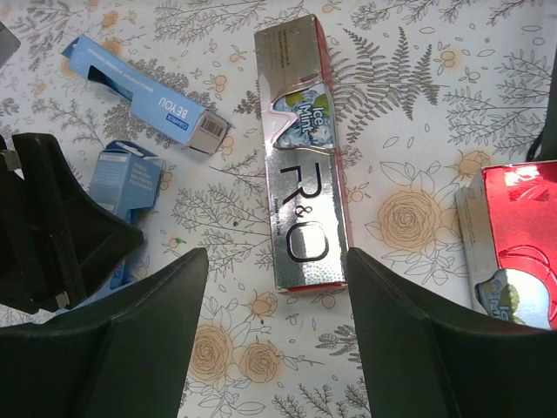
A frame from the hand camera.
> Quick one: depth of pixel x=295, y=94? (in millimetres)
228 millimetres
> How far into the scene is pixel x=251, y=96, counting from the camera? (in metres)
0.29 metres
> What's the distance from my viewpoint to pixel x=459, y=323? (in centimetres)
7 centimetres
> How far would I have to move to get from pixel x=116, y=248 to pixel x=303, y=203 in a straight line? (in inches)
5 inches
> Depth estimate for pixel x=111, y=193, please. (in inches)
10 inches
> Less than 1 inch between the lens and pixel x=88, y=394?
No
